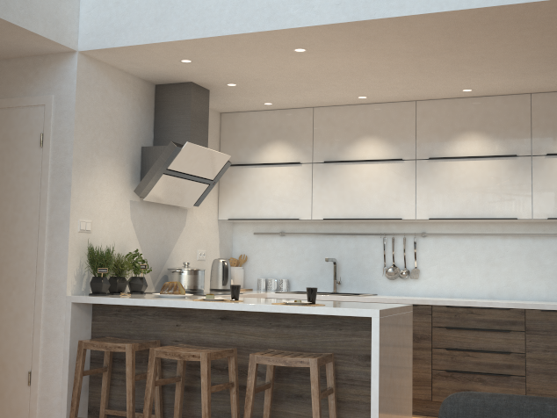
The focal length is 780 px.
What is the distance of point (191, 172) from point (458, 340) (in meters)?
2.29

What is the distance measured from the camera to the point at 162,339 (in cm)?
478

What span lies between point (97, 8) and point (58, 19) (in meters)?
0.28

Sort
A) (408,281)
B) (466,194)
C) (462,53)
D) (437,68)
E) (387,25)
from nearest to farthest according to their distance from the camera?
(387,25) < (462,53) < (437,68) < (466,194) < (408,281)

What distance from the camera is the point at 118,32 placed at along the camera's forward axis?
4.81 m

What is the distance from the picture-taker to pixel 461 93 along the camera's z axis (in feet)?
19.5

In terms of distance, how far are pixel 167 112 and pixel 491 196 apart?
2.51 metres

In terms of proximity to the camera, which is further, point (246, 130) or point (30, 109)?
point (246, 130)

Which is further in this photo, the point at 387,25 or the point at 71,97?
the point at 71,97

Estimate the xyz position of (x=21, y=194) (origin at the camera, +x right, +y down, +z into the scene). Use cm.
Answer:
(-167, -9, 499)

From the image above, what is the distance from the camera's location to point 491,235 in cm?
617

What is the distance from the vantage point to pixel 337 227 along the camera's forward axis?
6.70m

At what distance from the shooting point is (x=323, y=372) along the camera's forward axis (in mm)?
4383

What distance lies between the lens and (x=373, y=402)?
4.04 metres

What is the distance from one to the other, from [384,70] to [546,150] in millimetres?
1455

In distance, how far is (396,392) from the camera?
439 cm

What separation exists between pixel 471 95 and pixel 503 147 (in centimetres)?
47

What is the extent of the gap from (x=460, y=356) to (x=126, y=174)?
2720mm

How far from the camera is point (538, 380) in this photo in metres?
5.46

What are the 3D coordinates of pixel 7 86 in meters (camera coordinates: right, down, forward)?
(-1.80, -0.82, 5.11)

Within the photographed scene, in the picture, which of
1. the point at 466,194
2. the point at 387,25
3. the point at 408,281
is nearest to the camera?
the point at 387,25

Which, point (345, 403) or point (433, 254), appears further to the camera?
point (433, 254)

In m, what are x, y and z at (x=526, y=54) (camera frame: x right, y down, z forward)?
(1.53, -0.95, 4.85)
